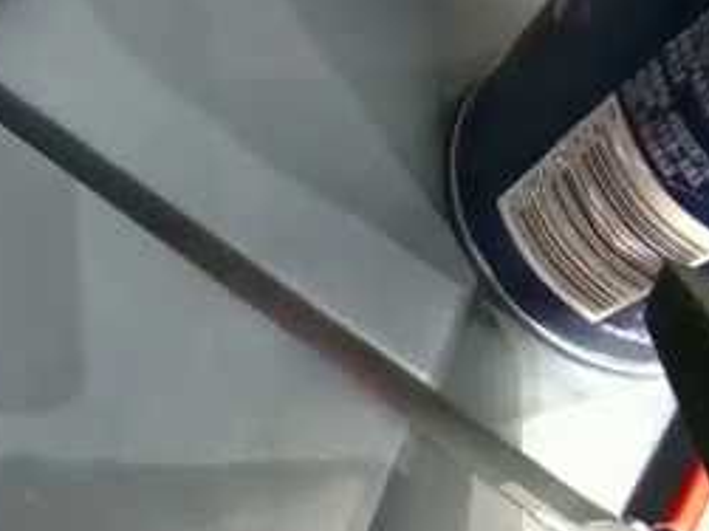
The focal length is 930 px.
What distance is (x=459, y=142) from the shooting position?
0.169 m

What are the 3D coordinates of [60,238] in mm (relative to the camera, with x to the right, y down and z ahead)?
(-49, -4, 152)

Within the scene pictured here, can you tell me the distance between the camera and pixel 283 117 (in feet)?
0.556

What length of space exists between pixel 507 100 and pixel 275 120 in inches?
1.62

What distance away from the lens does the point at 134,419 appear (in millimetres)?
144

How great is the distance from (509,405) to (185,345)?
56 millimetres

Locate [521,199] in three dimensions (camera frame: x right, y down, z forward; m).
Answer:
(0.025, -0.010, 0.150)

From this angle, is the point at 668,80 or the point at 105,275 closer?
the point at 668,80

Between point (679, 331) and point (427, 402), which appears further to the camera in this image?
point (427, 402)

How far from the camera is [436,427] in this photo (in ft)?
0.513

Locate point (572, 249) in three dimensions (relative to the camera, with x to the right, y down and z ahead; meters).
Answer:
(0.032, -0.002, 0.145)

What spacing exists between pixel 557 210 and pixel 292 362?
48 millimetres

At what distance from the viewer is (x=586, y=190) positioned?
0.448 ft

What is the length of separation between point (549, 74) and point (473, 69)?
0.044m

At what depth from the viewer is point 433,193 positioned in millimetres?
170

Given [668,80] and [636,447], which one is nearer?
[668,80]

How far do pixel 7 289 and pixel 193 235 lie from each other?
1.28 inches

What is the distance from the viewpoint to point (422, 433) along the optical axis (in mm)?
155

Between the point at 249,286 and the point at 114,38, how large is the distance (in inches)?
2.06

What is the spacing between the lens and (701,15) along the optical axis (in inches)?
4.35

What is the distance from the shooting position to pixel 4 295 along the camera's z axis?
0.478 ft
